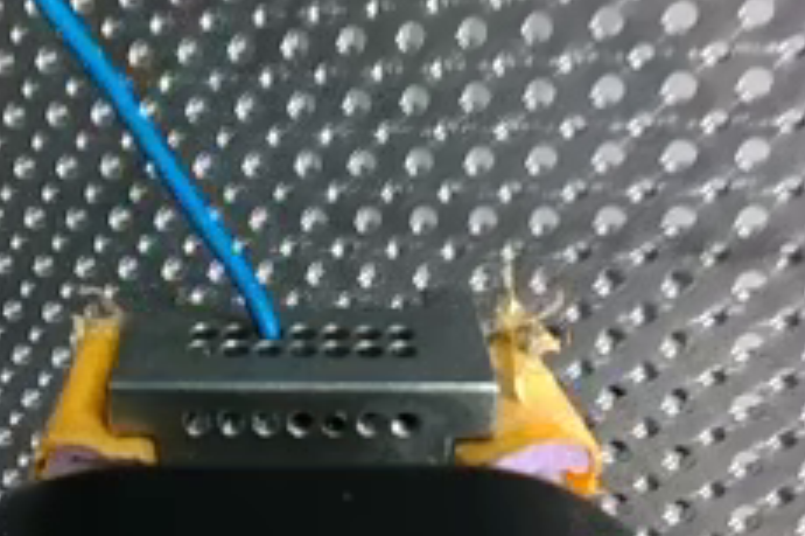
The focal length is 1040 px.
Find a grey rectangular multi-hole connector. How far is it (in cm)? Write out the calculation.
Pixel: (369, 387)
Endpoints: (109, 386), (490, 377)
Apparent size = √((490 − 109)² + (386 − 377)²) = 381 px
Physical size ≈ 4.1 cm
Distance = focal length × physical size / apparent size = 1040 × 4.1 / 381 = 11.2 cm
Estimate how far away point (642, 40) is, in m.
0.307
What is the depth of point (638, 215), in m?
0.323
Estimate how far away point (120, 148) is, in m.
0.389
